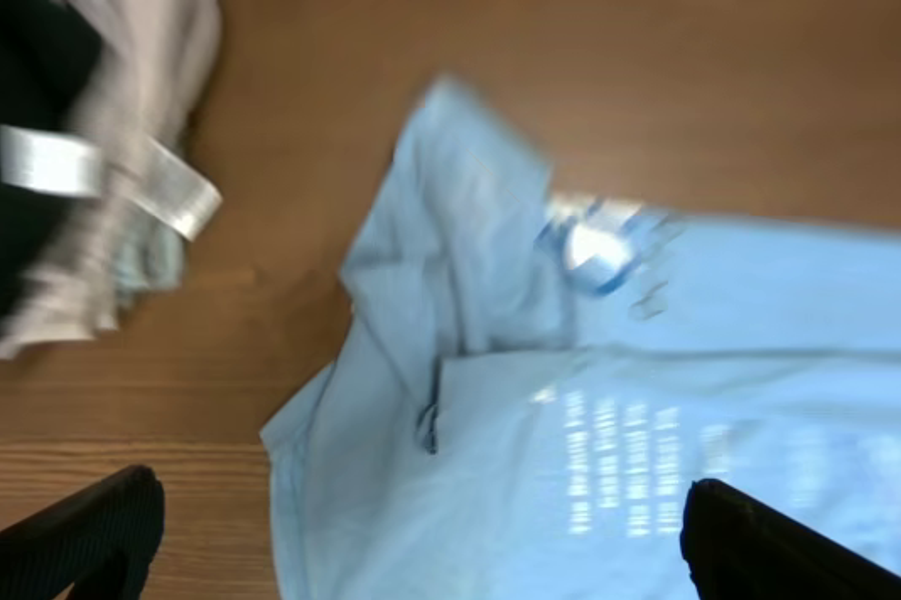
Question: Give the along-axis distance from the fingertip plane to the white tag at x=51, y=162.
Answer: Approx. 19.5cm

Question: left/right + up/down from the gripper's centerline to the white tag at x=51, y=162
Answer: 18.1cm left; 1.9cm up

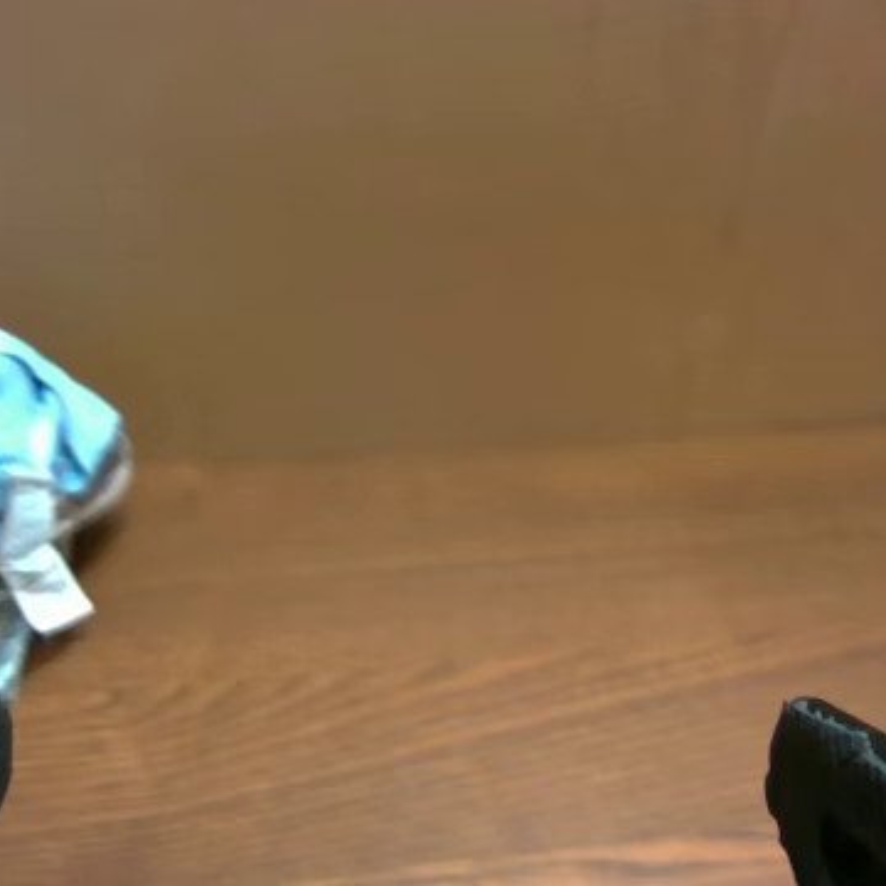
Question: Give the along-axis distance from the fingertip plane to the white tag at x=45, y=591.
Answer: Approx. 28.6cm

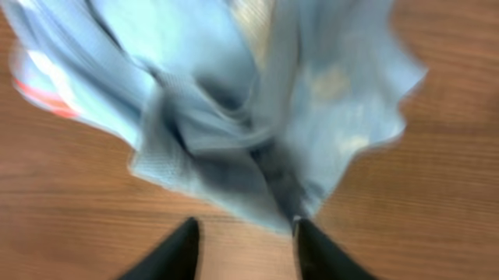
Question: Give the along-axis distance from the fingertip plane to the pale tagged garment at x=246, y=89.
Answer: Approx. 9.5cm

